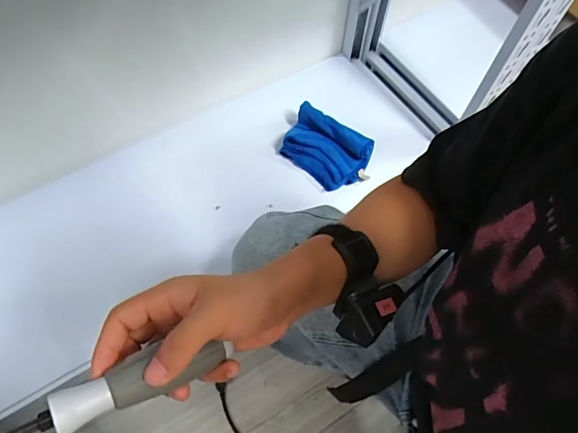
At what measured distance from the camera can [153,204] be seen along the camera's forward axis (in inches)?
32.38

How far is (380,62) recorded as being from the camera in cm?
111.7

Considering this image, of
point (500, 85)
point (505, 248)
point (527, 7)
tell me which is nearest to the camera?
point (505, 248)

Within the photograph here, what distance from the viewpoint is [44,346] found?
0.798 metres

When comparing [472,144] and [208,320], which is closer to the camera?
[208,320]

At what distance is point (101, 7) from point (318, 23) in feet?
1.879

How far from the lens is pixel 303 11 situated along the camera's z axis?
3.271ft

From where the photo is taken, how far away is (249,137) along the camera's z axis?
932 mm

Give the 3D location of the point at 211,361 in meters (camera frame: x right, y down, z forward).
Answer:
(-0.052, 0.098, 0.286)

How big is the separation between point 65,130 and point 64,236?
22.9 cm

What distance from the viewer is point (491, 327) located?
31.4cm

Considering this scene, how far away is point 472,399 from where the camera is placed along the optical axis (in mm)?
337

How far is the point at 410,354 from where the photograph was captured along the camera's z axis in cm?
49.3

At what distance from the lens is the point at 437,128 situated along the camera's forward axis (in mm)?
1018

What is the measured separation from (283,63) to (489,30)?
67.9cm

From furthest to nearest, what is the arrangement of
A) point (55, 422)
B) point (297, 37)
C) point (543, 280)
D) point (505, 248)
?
point (297, 37), point (505, 248), point (543, 280), point (55, 422)

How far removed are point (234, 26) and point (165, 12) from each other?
17.3cm

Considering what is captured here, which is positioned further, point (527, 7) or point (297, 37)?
point (297, 37)

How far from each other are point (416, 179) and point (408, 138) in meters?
0.630

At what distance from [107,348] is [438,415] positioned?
275 mm

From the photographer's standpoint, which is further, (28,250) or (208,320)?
(28,250)

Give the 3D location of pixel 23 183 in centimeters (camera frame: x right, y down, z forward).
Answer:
(-55.6, -6.9, 88.2)

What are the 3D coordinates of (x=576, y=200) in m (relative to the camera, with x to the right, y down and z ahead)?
(0.170, -0.009, 0.249)
